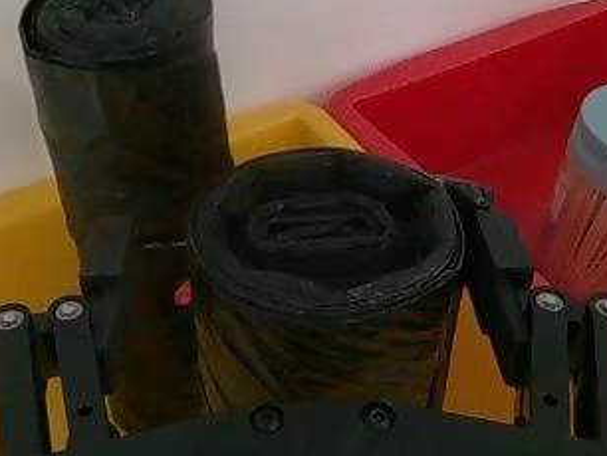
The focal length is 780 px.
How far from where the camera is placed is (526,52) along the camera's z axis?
1.207 feet

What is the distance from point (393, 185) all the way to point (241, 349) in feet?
0.146

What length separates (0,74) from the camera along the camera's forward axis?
22.9 centimetres

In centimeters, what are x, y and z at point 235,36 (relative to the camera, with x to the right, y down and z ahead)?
(-2.5, -6.9, 27.8)

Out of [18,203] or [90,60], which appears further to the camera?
[18,203]

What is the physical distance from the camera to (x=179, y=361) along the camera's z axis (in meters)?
0.232

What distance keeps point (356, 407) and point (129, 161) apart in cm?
9.0

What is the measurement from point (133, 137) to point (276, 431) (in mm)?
87

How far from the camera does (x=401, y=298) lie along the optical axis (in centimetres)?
14.4

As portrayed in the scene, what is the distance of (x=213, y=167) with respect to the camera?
7.99 inches

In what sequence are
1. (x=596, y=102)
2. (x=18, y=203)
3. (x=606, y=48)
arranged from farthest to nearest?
(x=606, y=48) > (x=596, y=102) > (x=18, y=203)

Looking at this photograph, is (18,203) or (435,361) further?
(18,203)

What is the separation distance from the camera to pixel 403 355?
0.151 m

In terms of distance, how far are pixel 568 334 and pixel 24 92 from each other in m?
0.173

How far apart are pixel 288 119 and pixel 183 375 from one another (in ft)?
0.390

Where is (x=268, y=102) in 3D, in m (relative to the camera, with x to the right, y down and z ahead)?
(-0.014, -0.051, 0.310)

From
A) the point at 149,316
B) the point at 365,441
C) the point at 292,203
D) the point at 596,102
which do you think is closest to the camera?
the point at 365,441

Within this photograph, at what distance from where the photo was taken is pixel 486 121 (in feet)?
1.258

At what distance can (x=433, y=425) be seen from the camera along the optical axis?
0.399 feet

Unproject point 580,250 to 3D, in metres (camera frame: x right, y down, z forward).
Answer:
(0.113, 0.009, 0.323)

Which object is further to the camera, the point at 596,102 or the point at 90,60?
the point at 596,102

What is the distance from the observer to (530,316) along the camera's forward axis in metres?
0.152

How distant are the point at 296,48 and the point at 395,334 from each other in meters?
0.179
